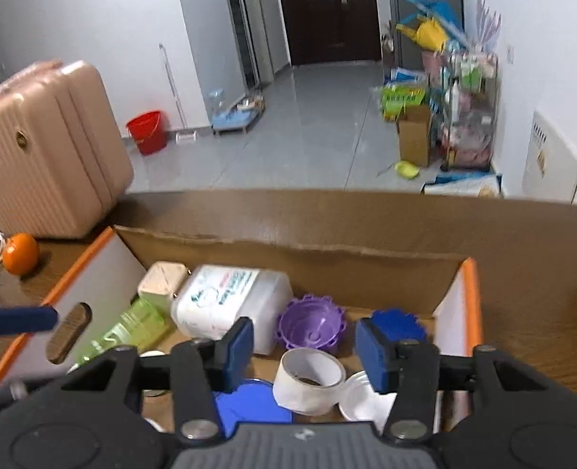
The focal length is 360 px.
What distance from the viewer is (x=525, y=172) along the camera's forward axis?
1.10 metres

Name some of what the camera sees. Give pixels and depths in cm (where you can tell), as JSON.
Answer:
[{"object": "dark blue lid", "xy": [396, 322], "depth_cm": 25.3}, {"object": "green bottle", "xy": [124, 332], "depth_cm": 27.3}, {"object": "purple lid", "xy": [312, 325], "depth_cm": 26.2}, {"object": "open cardboard box", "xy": [286, 246], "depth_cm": 27.0}, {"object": "clear plastic tub", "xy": [229, 303]}, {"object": "white tape roll", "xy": [310, 379]}]

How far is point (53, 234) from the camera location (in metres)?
0.45

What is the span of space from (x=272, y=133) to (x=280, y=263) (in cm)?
248.0

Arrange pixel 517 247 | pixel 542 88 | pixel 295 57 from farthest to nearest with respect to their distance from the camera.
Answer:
pixel 295 57 → pixel 542 88 → pixel 517 247

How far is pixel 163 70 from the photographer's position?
2471mm

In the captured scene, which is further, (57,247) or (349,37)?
(349,37)

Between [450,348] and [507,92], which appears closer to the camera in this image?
[450,348]

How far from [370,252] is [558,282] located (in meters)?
0.20

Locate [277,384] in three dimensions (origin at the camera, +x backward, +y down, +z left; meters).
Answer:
(-0.212, 0.095, 0.008)

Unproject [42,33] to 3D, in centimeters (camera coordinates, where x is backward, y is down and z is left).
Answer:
(-237.4, -191.4, 238.0)

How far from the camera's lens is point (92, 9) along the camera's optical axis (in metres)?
2.18

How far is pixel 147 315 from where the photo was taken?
0.945ft

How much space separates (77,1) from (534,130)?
10.929ft

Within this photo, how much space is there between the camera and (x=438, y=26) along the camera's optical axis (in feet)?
6.05

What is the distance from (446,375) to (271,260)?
202mm

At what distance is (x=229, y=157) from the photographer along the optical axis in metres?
2.42

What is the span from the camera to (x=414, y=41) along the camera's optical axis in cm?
225.8
